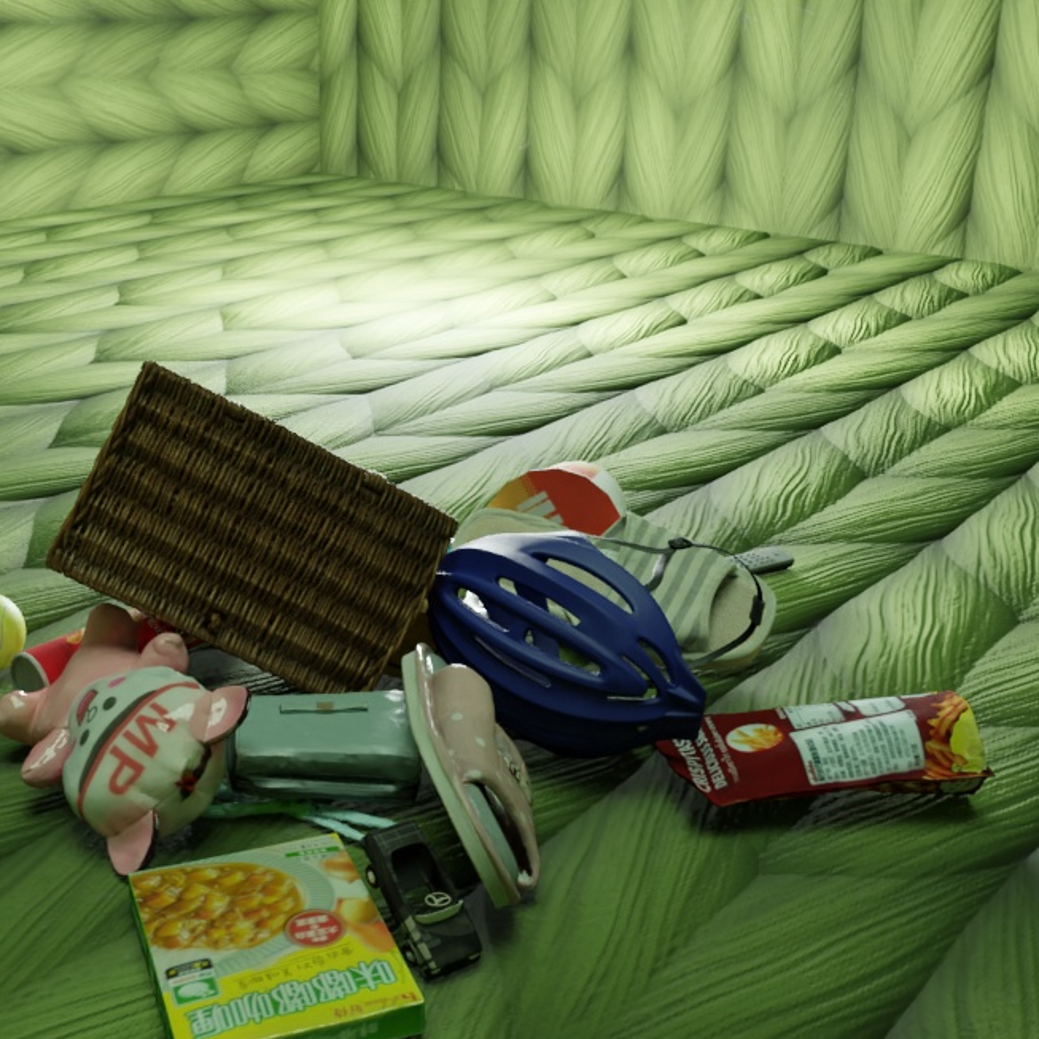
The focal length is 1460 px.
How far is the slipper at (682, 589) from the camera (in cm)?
119.6
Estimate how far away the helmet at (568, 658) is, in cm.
106.9
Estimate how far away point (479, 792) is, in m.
0.92
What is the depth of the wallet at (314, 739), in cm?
99.3
